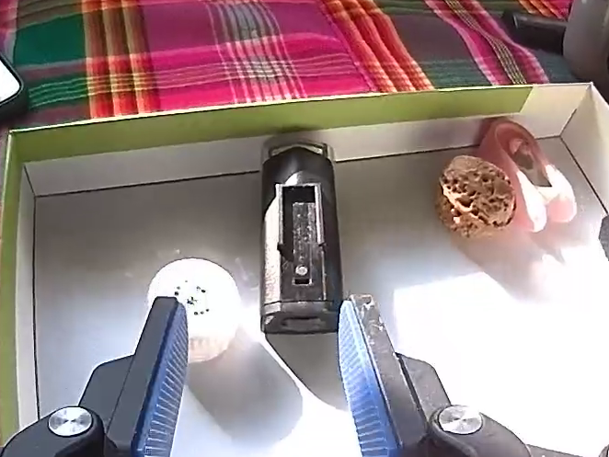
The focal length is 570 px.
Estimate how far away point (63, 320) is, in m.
0.169
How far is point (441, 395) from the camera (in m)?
0.086
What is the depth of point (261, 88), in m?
0.248
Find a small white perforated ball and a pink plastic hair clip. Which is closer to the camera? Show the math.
Small white perforated ball: at (203, 293), depth ≈ 16.1 cm
Pink plastic hair clip: at (525, 169), depth ≈ 20.8 cm
Depths: 16.1 < 20.8
Closer: small white perforated ball
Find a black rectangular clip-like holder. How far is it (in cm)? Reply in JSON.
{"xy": [300, 243], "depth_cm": 17.4}
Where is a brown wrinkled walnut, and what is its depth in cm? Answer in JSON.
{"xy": [476, 199], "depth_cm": 19.0}
